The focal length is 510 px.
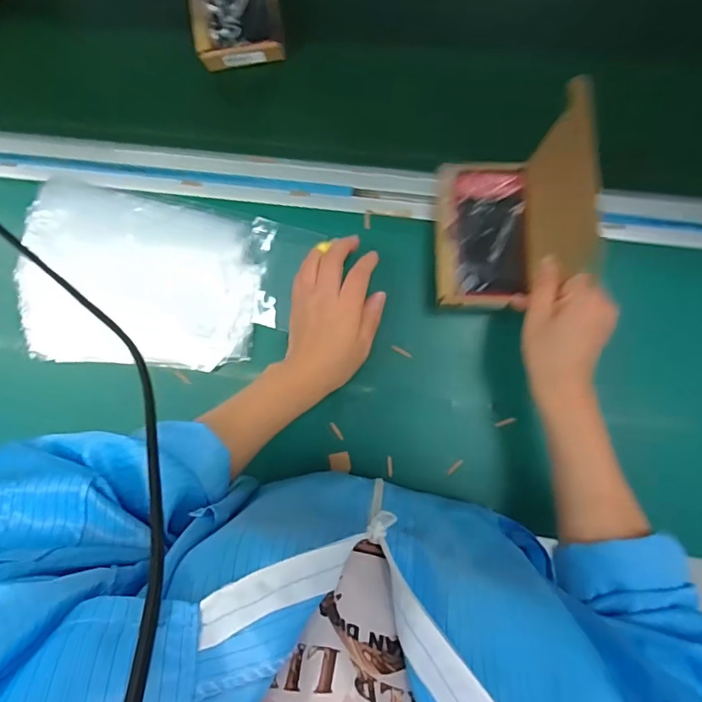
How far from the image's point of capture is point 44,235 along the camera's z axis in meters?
0.54

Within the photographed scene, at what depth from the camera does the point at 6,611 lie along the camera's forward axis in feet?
0.56

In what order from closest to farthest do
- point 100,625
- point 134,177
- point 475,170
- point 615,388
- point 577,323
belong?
point 100,625 < point 577,323 < point 475,170 < point 134,177 < point 615,388

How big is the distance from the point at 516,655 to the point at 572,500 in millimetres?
184

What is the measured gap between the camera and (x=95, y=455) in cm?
31.2

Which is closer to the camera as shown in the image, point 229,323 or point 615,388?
point 229,323

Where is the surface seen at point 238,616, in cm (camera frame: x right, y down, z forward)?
(-4.0, 9.5, 18.0)

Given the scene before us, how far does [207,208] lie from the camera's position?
52.2 centimetres

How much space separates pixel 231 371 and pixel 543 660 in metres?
0.38

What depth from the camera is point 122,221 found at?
517 millimetres

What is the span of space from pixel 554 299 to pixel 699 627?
0.23 metres

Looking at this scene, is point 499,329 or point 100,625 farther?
point 499,329

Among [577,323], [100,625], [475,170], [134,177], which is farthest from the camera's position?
[134,177]

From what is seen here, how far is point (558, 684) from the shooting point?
0.20 m

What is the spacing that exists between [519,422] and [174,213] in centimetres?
40.2

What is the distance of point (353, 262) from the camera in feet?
1.49

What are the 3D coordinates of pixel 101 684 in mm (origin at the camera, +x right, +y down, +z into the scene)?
(-79, 106, 160)

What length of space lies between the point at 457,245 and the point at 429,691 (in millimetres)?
349

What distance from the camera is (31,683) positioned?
15.6cm

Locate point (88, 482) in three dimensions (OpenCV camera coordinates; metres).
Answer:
(-0.146, 0.073, 0.286)

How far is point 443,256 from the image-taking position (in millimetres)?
448

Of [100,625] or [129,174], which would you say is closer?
[100,625]

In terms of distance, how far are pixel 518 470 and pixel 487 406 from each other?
7.0 cm
